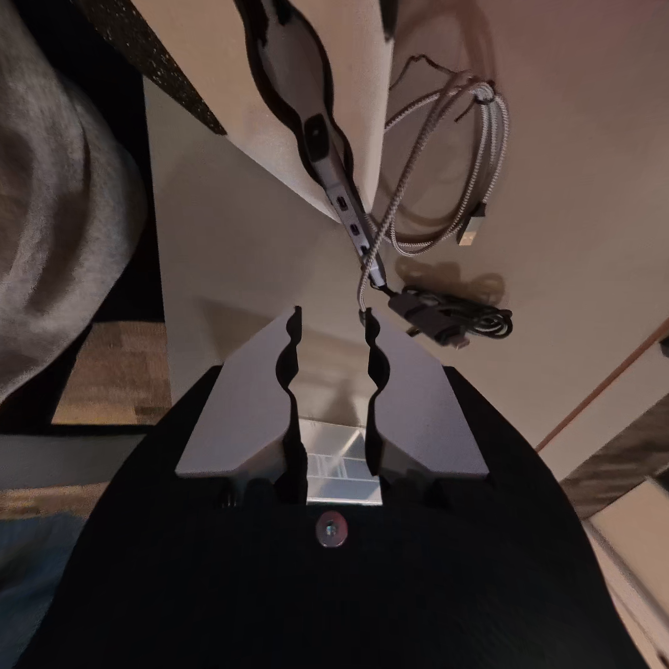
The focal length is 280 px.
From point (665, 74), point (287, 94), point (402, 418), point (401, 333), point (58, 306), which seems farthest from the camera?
point (58, 306)

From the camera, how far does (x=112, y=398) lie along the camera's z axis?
1.123 m

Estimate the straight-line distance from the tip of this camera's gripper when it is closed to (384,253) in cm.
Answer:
11.3

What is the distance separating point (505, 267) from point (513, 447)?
253 millimetres

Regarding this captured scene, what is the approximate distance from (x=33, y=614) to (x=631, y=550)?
4.838 m

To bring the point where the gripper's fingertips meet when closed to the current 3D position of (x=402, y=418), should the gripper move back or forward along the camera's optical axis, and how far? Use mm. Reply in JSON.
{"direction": "back", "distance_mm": 78}

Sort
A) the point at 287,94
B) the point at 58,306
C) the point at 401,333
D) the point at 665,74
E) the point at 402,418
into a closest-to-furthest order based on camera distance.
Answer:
the point at 402,418
the point at 401,333
the point at 287,94
the point at 665,74
the point at 58,306

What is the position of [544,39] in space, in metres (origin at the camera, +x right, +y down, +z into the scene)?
(0.133, -0.187, 0.178)

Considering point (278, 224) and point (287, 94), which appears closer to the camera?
point (287, 94)

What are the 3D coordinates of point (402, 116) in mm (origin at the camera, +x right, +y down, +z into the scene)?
(44, -141, 182)

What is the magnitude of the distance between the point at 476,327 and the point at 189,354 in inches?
11.10

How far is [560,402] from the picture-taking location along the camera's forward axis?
0.431 meters

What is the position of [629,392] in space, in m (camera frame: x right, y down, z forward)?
(0.472, 0.092, 0.449)

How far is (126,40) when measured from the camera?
81 millimetres

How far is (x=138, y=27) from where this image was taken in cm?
7.9

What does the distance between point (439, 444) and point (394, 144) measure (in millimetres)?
205

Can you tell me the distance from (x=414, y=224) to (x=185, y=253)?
0.181 meters

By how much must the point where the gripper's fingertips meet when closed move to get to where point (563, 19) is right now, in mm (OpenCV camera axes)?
(142, -182, 21)

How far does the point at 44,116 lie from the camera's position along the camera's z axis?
19.6 centimetres

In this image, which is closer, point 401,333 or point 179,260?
point 401,333

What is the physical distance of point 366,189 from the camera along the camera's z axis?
0.126 meters

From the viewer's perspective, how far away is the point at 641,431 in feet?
7.248

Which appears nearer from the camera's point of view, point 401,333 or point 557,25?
point 401,333

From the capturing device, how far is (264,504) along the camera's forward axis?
0.056 m

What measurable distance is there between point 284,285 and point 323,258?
0.040 metres

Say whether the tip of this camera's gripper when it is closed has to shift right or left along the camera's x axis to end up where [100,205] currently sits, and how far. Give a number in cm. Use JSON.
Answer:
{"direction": "left", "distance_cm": 19.2}

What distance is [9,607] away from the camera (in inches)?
3.15
